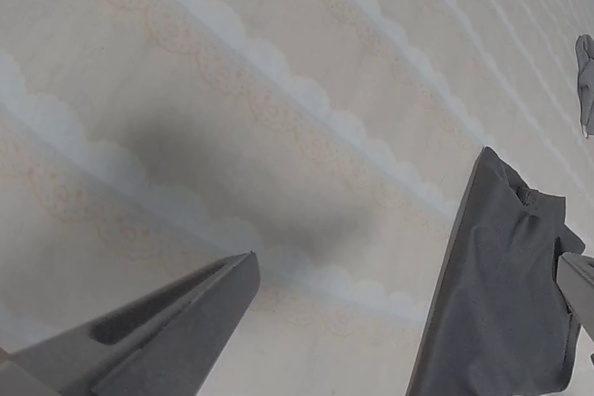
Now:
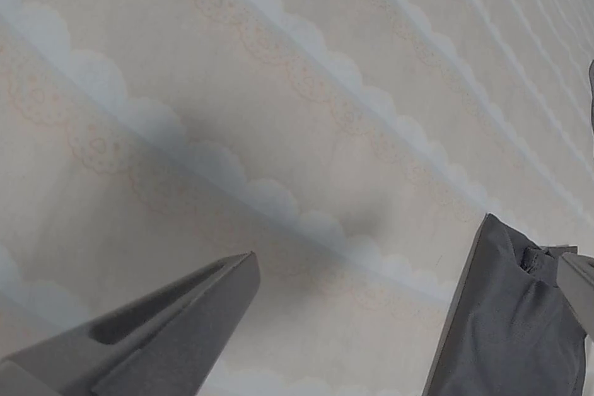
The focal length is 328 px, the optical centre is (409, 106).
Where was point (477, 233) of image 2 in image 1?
[476, 162]
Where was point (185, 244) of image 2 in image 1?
[237, 120]
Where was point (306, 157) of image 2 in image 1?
[336, 65]
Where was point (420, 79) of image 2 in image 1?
[427, 19]
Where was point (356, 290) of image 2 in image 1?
[375, 188]
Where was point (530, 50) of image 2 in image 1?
[520, 15]
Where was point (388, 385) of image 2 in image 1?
[401, 288]
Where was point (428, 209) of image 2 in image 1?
[434, 129]
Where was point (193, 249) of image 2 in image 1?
[243, 126]
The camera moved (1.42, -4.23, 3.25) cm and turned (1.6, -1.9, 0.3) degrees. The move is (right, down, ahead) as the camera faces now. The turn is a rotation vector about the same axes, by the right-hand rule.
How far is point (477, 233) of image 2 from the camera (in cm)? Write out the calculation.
Same point in image 1: (476, 162)
Lens distortion: too large to triangulate
Estimated depth ≈ 23.8 cm
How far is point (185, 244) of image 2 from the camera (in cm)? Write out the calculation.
Same point in image 1: (237, 120)
Lens distortion: too large to triangulate
Estimated depth ≈ 10.5 cm
